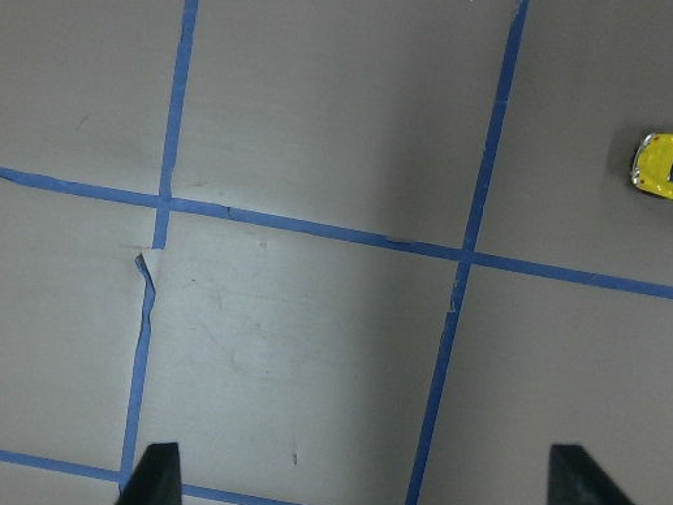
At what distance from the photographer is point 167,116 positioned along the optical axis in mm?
459

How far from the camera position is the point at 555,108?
465 millimetres

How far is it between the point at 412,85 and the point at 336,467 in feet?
1.043

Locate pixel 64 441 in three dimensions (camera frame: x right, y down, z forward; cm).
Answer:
(-22.9, 16.0, 50.3)

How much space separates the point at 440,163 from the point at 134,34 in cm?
25.3

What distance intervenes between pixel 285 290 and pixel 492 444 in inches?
8.47

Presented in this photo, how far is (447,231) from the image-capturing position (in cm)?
47.8

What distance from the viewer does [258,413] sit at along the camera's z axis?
50.2 cm

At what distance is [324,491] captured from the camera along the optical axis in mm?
515

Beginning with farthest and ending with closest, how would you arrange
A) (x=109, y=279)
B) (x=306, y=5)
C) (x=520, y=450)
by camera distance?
(x=520, y=450) → (x=109, y=279) → (x=306, y=5)

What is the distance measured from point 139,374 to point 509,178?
1.103ft

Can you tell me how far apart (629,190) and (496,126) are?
0.382 ft

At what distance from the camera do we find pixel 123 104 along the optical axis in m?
0.457

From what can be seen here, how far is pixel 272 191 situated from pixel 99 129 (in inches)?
5.60

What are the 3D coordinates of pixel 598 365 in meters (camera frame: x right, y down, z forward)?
(0.212, 0.091, 0.500)

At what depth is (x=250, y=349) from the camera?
0.492 m

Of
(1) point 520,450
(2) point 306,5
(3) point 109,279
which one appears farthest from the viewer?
(1) point 520,450

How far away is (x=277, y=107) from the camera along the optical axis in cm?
45.9

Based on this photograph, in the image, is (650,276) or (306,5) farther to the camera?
(650,276)

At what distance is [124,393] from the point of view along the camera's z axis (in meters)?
0.497

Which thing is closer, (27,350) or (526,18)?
(526,18)

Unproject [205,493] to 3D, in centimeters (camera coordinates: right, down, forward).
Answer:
(-11.2, 20.5, 51.3)
